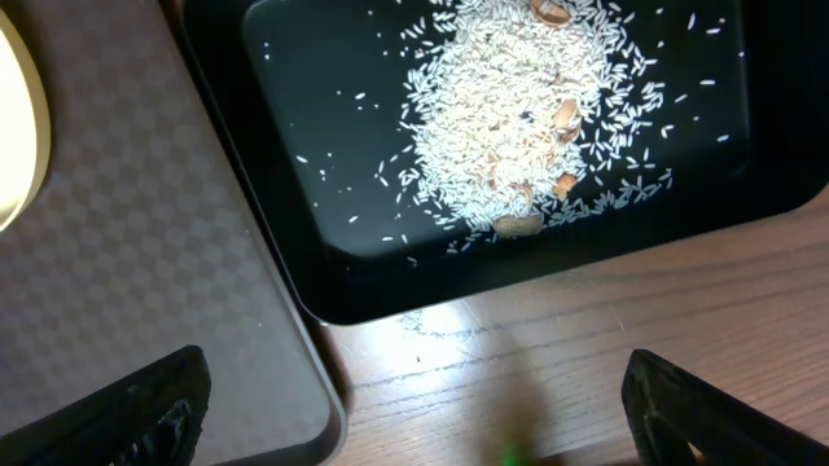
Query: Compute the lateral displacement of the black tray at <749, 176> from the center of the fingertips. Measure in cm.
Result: 19.1 cm right, approximately.
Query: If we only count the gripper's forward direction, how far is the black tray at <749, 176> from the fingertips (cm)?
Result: 15.7 cm in the pointing direction.
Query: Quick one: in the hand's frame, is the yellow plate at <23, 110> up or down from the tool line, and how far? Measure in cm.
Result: Move 3.6 cm up.
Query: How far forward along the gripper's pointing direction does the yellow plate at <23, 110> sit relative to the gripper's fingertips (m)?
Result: 0.168 m or so.
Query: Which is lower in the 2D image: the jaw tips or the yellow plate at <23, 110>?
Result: In the 2D image, the jaw tips appear lower than the yellow plate at <23, 110>.
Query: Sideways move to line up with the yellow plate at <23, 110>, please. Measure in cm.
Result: 21.8 cm left.
